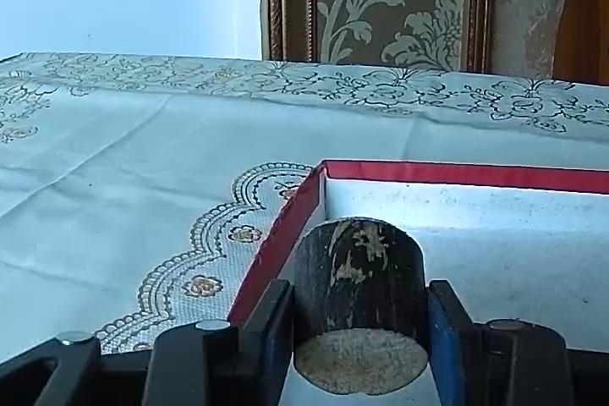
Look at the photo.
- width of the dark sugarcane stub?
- About 1.1 in
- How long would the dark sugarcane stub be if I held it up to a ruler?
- About 1.6 in
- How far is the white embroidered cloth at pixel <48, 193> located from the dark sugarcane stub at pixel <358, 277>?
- About 11.4 in
